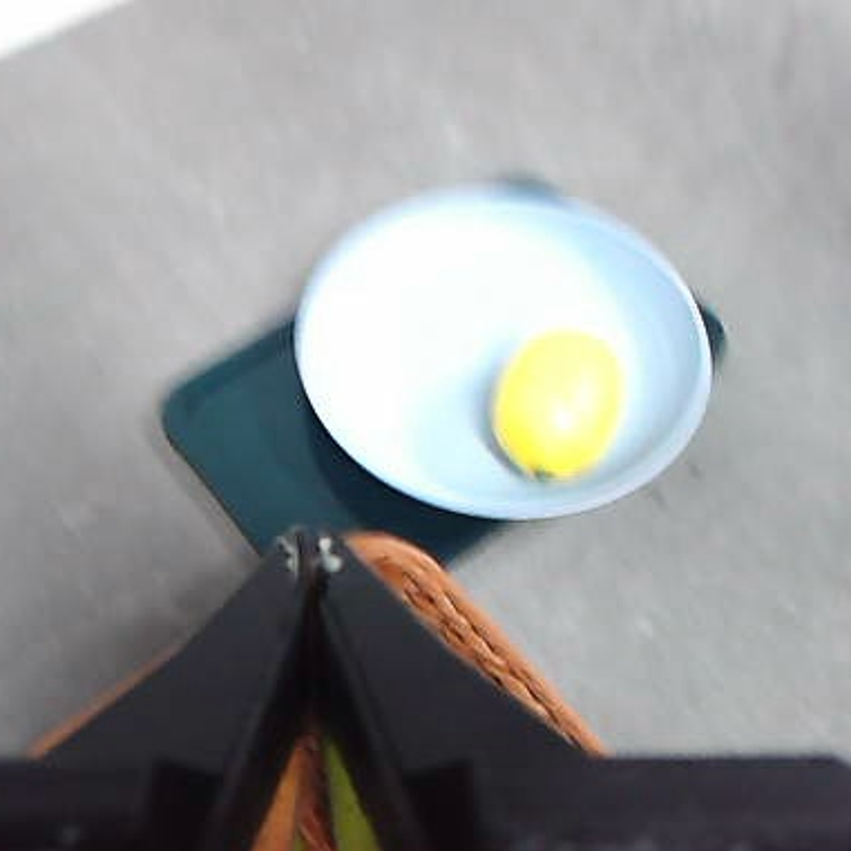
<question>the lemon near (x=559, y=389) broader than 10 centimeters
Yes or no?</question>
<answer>No.</answer>
